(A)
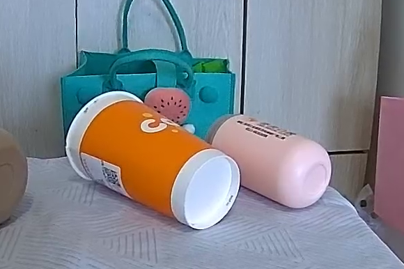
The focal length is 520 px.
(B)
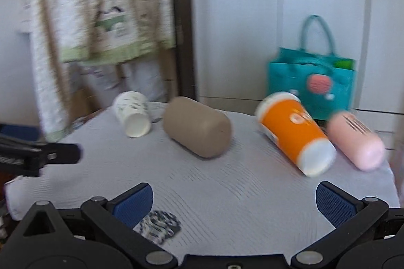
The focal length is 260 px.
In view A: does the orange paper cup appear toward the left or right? left
